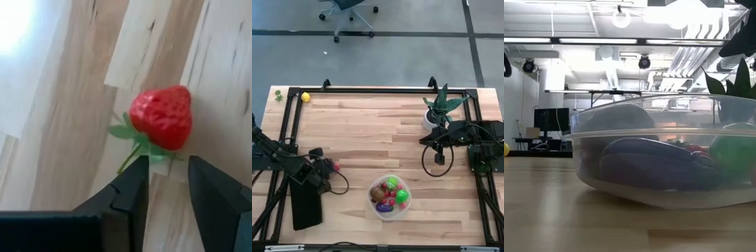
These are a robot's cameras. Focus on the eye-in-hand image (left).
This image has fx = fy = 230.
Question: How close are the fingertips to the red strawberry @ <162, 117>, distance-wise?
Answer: 2.8 cm

